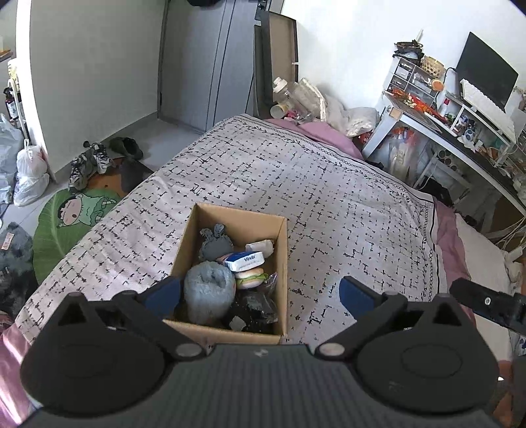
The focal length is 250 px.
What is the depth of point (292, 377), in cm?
5.0
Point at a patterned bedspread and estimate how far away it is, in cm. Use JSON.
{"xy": [329, 184], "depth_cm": 64.5}
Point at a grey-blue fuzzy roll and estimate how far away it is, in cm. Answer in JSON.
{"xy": [207, 293], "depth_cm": 31.4}
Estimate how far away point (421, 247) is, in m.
0.552
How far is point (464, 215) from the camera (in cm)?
98.0
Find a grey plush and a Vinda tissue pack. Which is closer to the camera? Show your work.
Grey plush: pixel (215, 244), depth ≈ 40.4 cm
Vinda tissue pack: pixel (245, 260), depth ≈ 35.6 cm
Depths: 35.6 < 40.4
Answer: Vinda tissue pack
